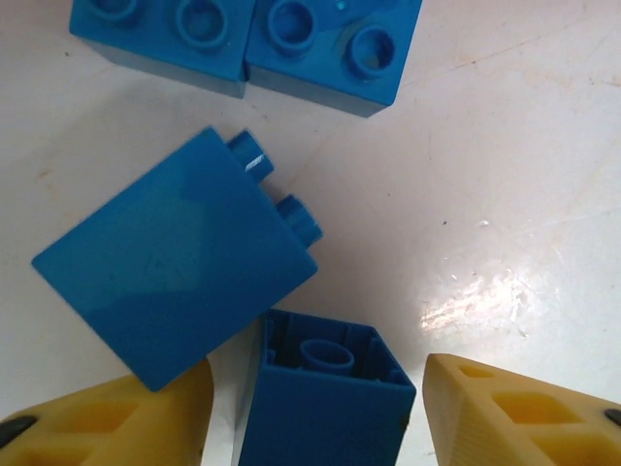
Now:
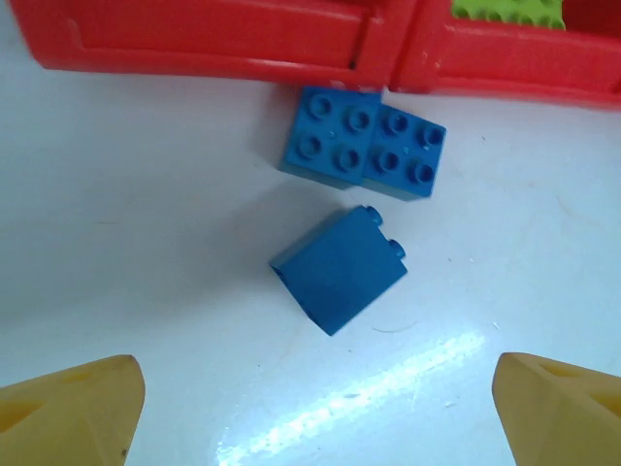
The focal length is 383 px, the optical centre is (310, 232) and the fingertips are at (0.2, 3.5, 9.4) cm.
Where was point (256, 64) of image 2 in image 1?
out of view
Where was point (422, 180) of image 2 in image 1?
[373, 66]
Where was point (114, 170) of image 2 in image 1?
out of view
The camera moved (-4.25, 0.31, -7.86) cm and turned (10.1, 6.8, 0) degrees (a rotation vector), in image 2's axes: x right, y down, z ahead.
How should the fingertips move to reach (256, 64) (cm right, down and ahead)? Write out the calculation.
Match in image 1: out of view, so can't triangulate
Depth: about 12.8 cm
Right of the camera = (x - centre x) * depth / focal length = (256 - 310) * 12.8 / 383 = -1.8 cm
Down from the camera = (y - centre y) * depth / focal length = (64 - 232) * 12.8 / 383 = -5.6 cm
From the fingertips = (right, down, depth) - fingertips = (-1.8, -5.6, 12.8) - (0.2, 3.5, 9.4) = (-2.0, -9.1, 3.4) cm
Would the fingertips close on that exact spot? no
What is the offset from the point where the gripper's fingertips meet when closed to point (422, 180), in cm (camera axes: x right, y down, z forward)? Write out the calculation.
Match in image 1: (373, 66)
Lens distortion: small
Without the rotation = (373, 66) rotated by (-10.1, -6.8, 0) degrees = (325, 143)
Shift in x = 325 - 422 = -97 px
Pixels from centre = 325 - 310 = 15 px
Depth = (focal length * move right - pixels from centre * move ahead) / shift = (383 * (-4.25) - 15 * (-7.86)) / (-97) = (-1627.75 - (-117.9)) / (-97) = -1509.85 / (-97) = 15.6 cm
Right of the camera = (x - centre x) * depth / focal length = (422 - 310) * 15.6 / 383 = 4.6 cm
Down from the camera = (y - centre y) * depth / focal length = (180 - 232) * 15.6 / 383 = -2.1 cm
From the fingertips = (right, down, depth) - fingertips = (4.6, -2.1, 15.6) - (0.2, 3.5, 9.4) = (4.4, -5.6, 6.2) cm
Would the fingertips close on that exact spot? no
